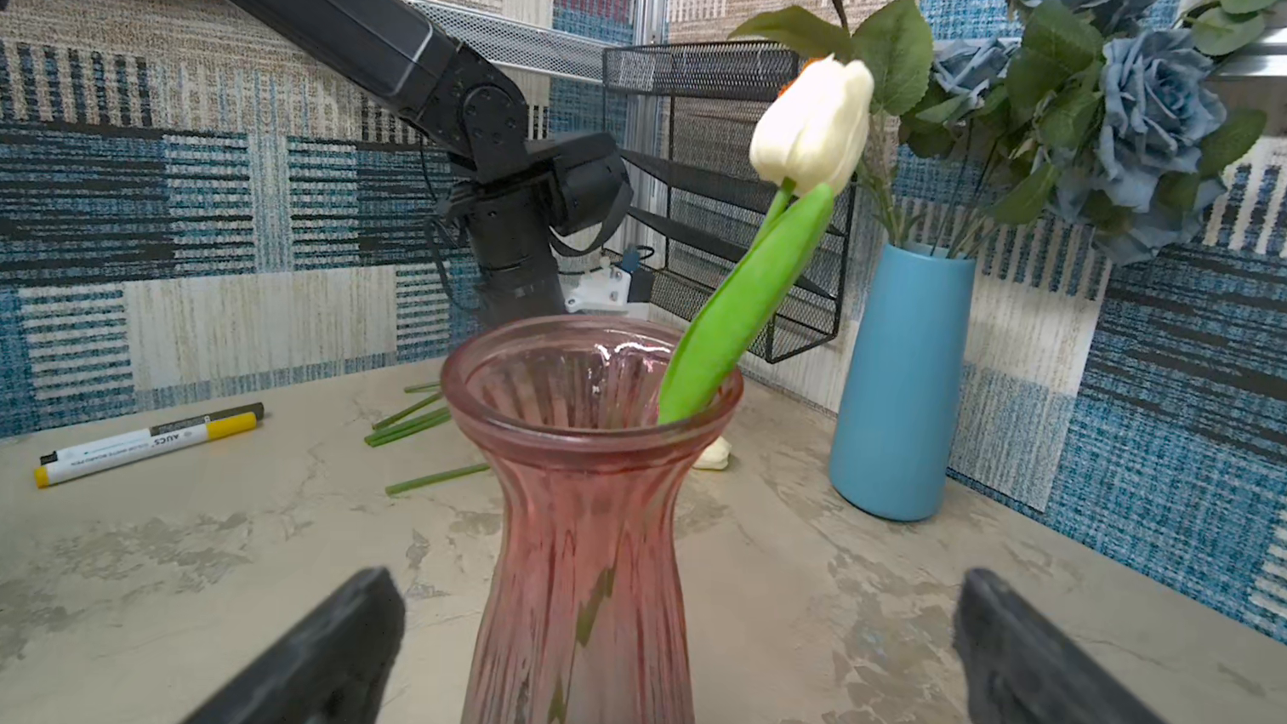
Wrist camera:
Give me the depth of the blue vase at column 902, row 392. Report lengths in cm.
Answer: 47.1 cm.
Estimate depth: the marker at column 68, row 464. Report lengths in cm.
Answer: 44.5 cm.
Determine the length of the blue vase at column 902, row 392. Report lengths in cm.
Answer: 21.2 cm.
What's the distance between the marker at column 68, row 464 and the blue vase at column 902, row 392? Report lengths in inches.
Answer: 26.0 in.
